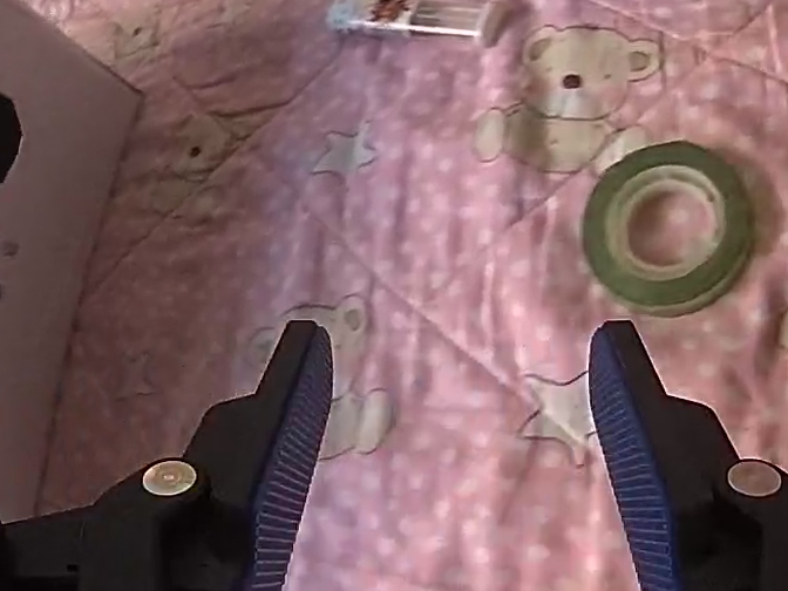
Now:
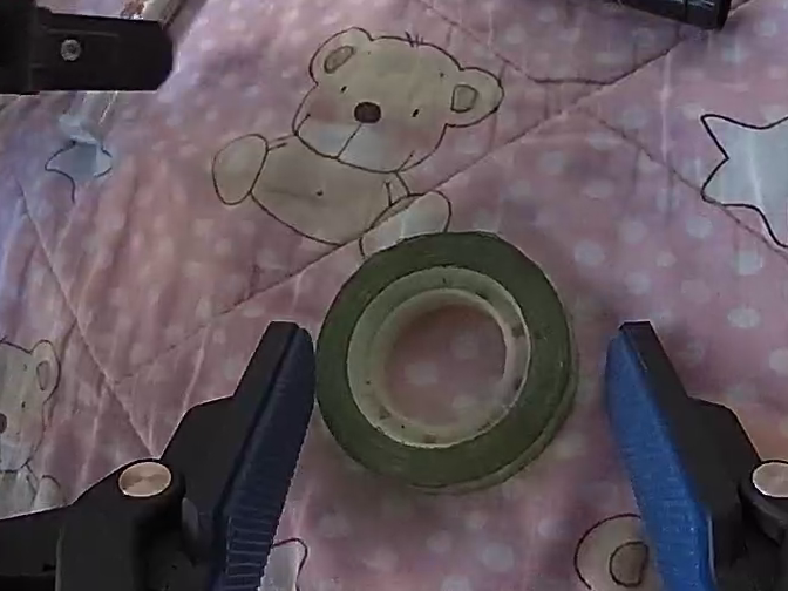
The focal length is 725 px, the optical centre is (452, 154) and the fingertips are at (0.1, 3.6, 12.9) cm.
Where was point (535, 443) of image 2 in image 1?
[738, 264]
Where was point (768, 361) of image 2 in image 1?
out of view
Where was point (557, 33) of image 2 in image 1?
[691, 6]
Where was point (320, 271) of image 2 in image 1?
[567, 191]
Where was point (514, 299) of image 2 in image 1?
[706, 177]
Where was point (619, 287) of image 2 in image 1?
[769, 161]
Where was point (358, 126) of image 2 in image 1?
[567, 91]
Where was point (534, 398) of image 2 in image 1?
[730, 237]
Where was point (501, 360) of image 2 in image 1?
[704, 218]
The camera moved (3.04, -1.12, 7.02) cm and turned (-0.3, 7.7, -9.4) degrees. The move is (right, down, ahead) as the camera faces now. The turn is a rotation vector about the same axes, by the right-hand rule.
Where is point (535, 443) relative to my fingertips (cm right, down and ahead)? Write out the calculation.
Same point in image 1: (738, 264)
Lens distortion: large, but it mostly cancels out here
Corrected for the turn = (738, 264) rotated by (0.3, -7.7, 9.4) degrees = (610, 291)
Parallax in y = 291 - 443 = -152 px
Pixels from centre = 291 - 154 = 137 px
Depth = (focal length * move down - pixels from centre * move ahead) / parallax = (725 * (-1.12) - 137 * 7.02) / (-152) = (-812 - 961.74) / (-152) = -1773.74 / (-152) = 11.7 cm
Right of the camera ≈ 1.4 cm
Down from the camera ≈ 4.9 cm
From the fingertips = (right, down, depth) - fingertips = (1.4, 4.9, 11.7) - (0.1, 3.6, 12.9) = (1.3, 1.3, -1.2) cm
Between the fingers? yes
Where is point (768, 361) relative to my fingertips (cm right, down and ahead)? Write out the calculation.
Same point in image 1: out of view, so can't triangulate
Depth by eye ≈ 11.2 cm
Right of the camera ≈ 5.4 cm
Down from the camera ≈ 3.6 cm
From the fingertips = (right, down, depth) - fingertips = (5.4, 3.6, 11.2) - (0.1, 3.6, 12.9) = (5.3, 0.0, -1.7) cm
Between the fingers? no
